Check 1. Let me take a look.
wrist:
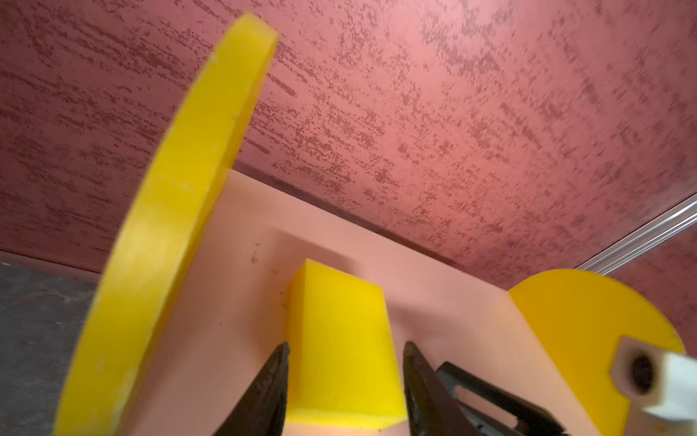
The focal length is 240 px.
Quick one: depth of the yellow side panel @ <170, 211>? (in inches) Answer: Around 2.2 inches.
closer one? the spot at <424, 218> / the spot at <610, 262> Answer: The spot at <424, 218>.
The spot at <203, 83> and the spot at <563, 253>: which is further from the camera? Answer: The spot at <563, 253>.
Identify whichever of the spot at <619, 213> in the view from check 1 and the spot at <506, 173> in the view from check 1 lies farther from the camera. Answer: The spot at <619, 213> in the view from check 1.
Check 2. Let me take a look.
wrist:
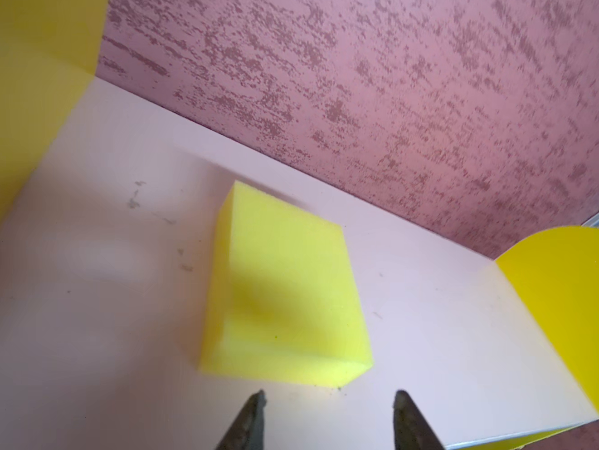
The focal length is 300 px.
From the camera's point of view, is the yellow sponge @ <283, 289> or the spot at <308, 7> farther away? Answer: The spot at <308, 7>.
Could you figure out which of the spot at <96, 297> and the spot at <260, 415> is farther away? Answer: The spot at <96, 297>.
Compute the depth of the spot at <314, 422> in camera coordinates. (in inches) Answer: Around 5.2 inches.
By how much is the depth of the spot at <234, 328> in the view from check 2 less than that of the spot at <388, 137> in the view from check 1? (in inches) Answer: 9.8 inches.
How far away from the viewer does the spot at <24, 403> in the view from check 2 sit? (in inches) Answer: Around 3.7 inches.
